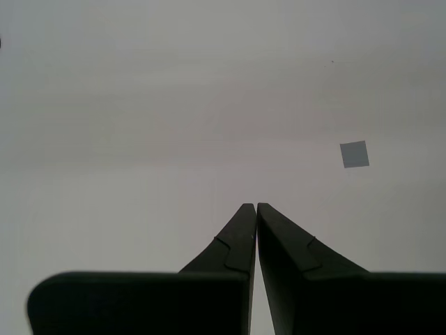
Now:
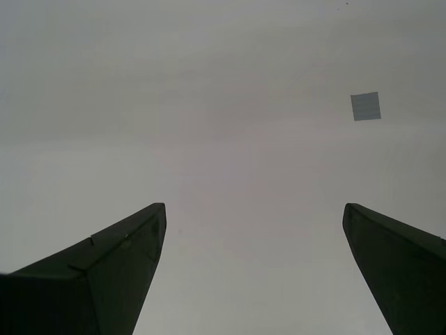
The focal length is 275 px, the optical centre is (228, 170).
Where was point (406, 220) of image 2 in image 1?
[399, 264]
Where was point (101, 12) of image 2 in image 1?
[109, 67]
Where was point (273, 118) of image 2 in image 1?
[267, 165]
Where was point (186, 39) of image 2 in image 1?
[186, 92]
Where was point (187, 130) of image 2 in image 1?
[185, 176]
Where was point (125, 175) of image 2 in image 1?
[125, 219]
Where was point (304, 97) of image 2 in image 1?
[296, 145]
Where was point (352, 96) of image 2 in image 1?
[341, 144]
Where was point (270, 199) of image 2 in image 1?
hidden
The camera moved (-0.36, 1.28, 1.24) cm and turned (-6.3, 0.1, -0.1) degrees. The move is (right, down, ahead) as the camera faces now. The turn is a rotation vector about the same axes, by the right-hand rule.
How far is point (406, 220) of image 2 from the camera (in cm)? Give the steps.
In image 1: (399, 264)
Lens distortion: small
Without the rotation = (399, 264) rotated by (6.3, -0.1, 0.1) degrees = (393, 232)
Shift in x = 393 - 406 = -13 px
Pixels from centre = 393 - 228 = 165 px
Depth = (focal length * move right - pixels from centre * move ahead) / shift = (275 * (-0.36) - 165 * 1.24) / (-13) = (-99 - 204.6) / (-13) = -303.6 / (-13) = 23.4 cm
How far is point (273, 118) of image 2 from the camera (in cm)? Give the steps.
In image 1: (267, 165)
Lens distortion: small
Without the rotation = (267, 165) rotated by (6.3, -0.1, 0.1) degrees = (267, 135)
Shift in y = 135 - 118 = 17 px
Pixels from centre = 135 - 170 = -35 px
Depth = (focal length * move down - pixels from centre * move ahead) / shift = (275 * 1.28 - (-35) * 1.24) / 17 = (352 - (-43.4)) / 17 = 395.4 / 17 = 23.3 cm
